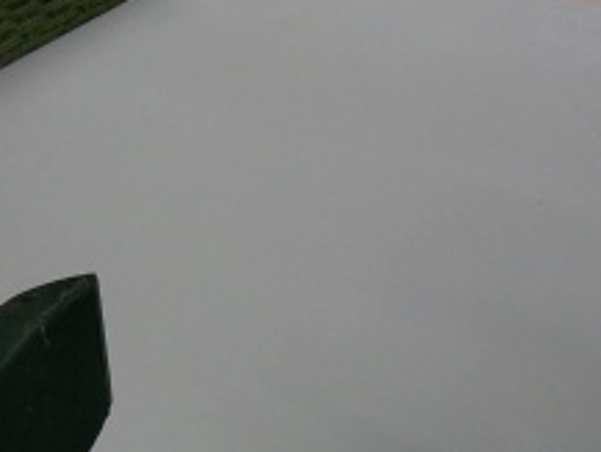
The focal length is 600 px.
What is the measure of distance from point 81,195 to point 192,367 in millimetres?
144

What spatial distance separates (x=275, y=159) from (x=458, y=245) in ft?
0.381

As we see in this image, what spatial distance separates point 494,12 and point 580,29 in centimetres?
6.2

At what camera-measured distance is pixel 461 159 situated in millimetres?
298

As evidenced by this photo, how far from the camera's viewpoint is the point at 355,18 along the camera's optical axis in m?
0.446

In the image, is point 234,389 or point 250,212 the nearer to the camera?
point 234,389

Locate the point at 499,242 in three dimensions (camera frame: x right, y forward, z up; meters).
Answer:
(0.084, 0.250, -0.007)

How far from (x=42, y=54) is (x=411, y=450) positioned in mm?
428

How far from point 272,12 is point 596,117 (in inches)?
10.57

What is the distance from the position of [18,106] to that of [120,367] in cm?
25.9

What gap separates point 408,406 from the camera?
0.654 ft

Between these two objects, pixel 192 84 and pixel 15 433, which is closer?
pixel 15 433

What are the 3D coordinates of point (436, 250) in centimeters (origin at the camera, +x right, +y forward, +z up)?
(5.8, 25.2, -1.1)

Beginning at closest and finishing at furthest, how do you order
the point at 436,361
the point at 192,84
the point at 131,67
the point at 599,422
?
1. the point at 599,422
2. the point at 436,361
3. the point at 192,84
4. the point at 131,67

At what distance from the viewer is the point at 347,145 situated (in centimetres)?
32.3

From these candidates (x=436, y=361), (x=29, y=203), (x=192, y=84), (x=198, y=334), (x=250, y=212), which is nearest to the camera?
(x=436, y=361)

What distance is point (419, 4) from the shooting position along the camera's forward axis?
1.469 feet

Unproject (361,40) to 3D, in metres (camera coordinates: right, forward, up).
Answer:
(0.043, 0.418, 0.127)

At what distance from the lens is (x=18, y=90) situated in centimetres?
44.0

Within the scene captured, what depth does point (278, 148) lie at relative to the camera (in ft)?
1.090

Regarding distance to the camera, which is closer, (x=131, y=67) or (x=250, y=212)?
(x=250, y=212)

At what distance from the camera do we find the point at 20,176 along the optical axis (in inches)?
13.86

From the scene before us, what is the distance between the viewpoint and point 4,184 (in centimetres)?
34.8
